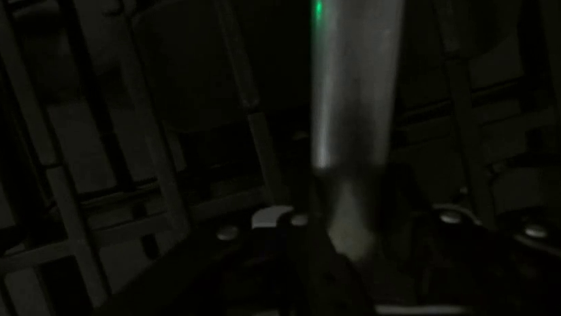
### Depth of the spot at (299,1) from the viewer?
About 26.1 centimetres.

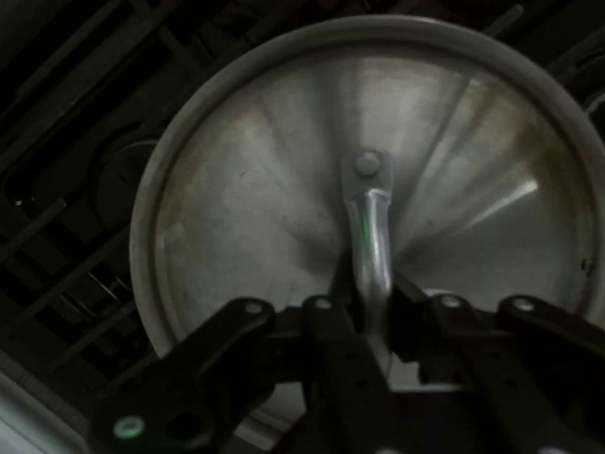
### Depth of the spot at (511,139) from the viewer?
About 17.3 centimetres.

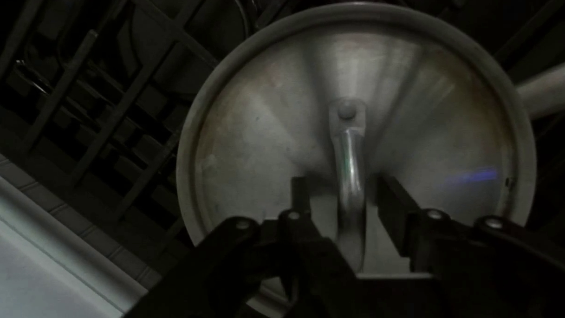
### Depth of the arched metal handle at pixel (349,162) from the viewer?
About 15.7 centimetres.

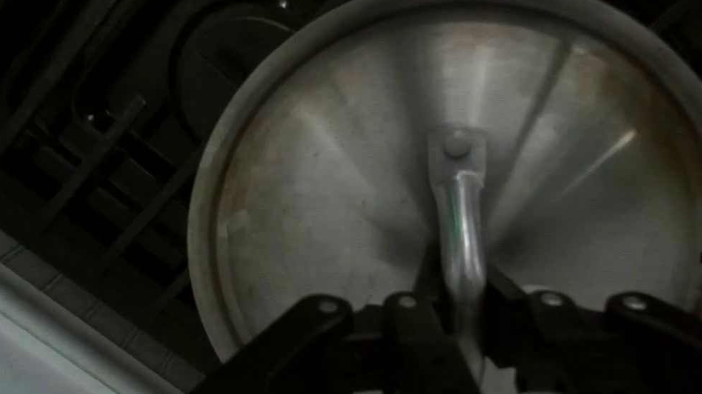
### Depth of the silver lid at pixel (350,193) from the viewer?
About 17.5 centimetres.

